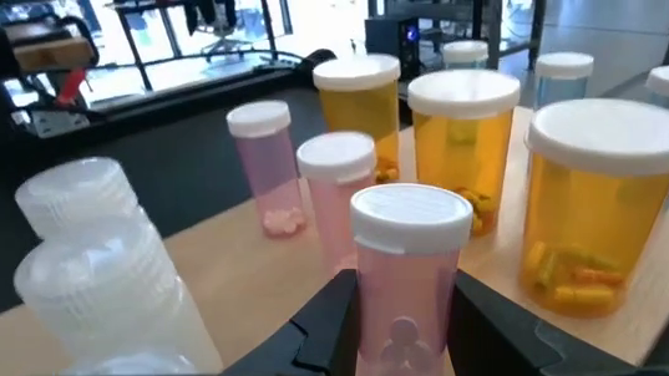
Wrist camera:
To grab the pink bottle at x=405, y=280 from the side while staying clear of the orange bottles at x=592, y=204, approach from its left or right side, camera's view?

left

A graduated filter darkens the photo progressively toward its bottom edge. Which of the pink bottle at x=405, y=280 or the orange bottles at x=592, y=204 gets darkened more?

the pink bottle

To have a horizontal scan of the image reach the orange bottles at x=592, y=204 only after the pink bottle at x=405, y=280, should it begin at the left or right edge?

left

Does a band rising from the image's bottom edge touch the orange bottles at x=592, y=204 before it touches the pink bottle at x=405, y=280?

no

